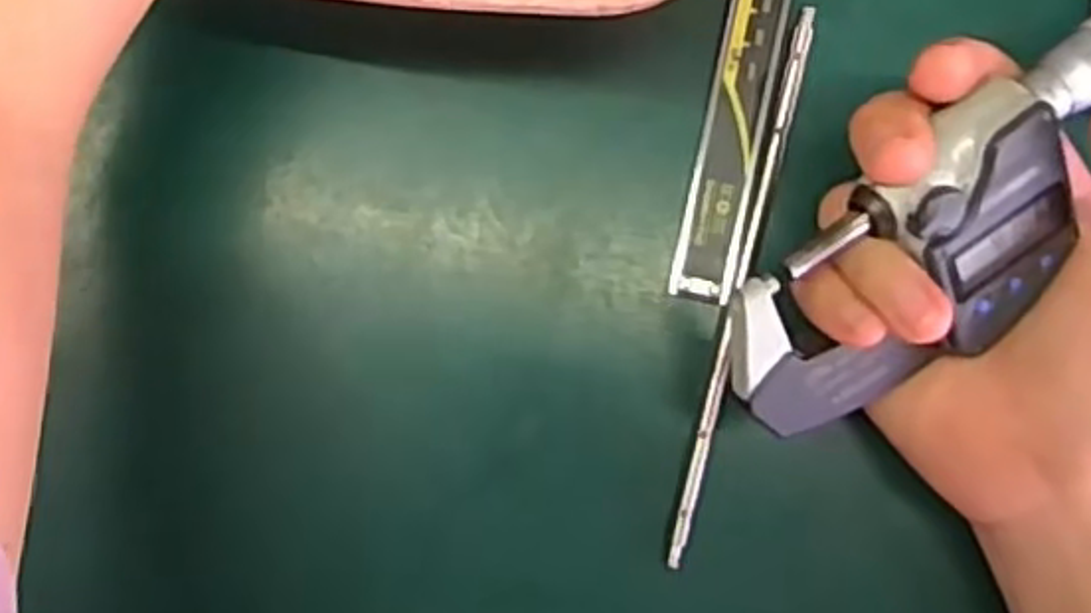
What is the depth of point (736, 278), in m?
0.322
